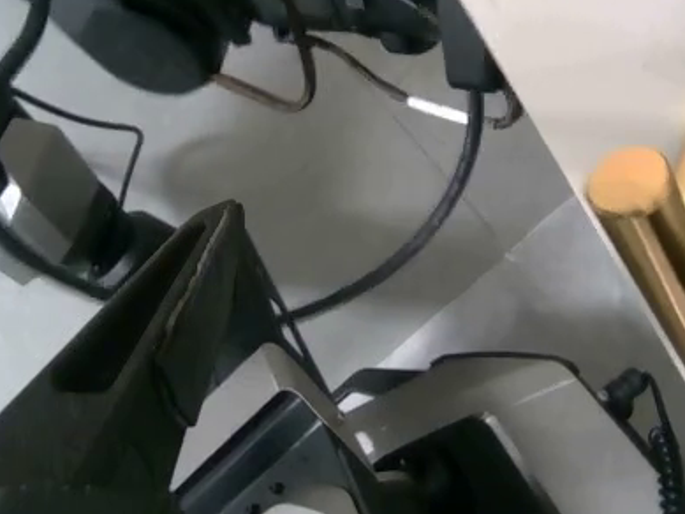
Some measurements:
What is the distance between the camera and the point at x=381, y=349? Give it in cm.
122.8 cm.

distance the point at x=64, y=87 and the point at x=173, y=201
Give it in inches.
7.7 in.

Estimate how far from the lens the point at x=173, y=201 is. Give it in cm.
83.4 cm.

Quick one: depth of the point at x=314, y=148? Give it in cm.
83.6 cm.

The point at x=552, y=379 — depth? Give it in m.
0.706 m.

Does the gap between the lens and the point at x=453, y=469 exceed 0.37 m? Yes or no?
Yes.

